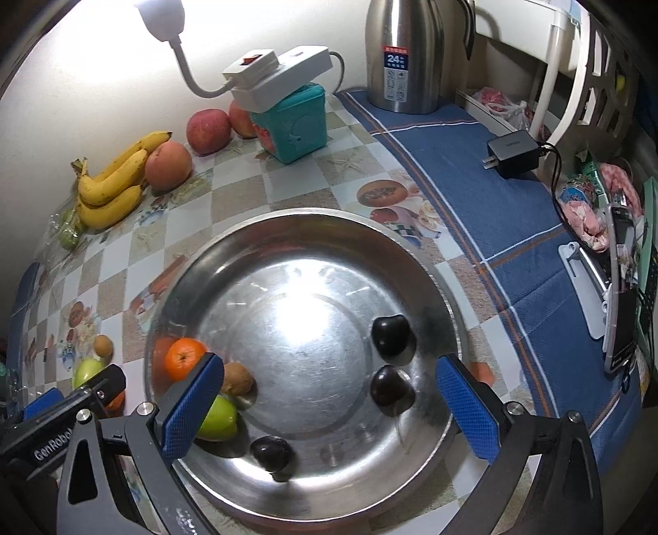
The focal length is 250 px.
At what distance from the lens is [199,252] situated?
7.69 inches

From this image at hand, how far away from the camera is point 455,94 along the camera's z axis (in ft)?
1.24

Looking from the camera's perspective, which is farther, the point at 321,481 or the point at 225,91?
the point at 225,91

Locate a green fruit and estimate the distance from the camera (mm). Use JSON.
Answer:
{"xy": [218, 418], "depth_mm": 139}

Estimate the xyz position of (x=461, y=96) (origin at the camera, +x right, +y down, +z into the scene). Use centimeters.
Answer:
(28.4, -39.5, 36.9)

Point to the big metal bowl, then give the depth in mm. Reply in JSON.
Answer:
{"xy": [304, 231], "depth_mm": 206}

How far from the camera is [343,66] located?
0.29 metres

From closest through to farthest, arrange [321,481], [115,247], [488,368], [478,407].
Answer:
[478,407], [321,481], [488,368], [115,247]

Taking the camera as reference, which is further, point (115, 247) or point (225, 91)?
point (115, 247)

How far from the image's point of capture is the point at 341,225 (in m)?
0.20

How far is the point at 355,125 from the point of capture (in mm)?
314

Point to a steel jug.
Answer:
(401, 54)

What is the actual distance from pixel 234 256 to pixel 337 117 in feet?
0.92

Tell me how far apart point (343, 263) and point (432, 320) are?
0.280 feet

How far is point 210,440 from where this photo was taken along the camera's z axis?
13.8cm

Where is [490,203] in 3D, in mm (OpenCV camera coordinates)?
(181, -89, 229)

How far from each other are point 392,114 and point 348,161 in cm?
15.8

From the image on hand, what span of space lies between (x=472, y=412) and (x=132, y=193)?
0.45m

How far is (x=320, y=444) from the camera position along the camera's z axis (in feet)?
0.50

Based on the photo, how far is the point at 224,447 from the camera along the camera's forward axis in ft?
0.50

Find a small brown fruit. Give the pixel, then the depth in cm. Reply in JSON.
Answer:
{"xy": [237, 379], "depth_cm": 15.8}
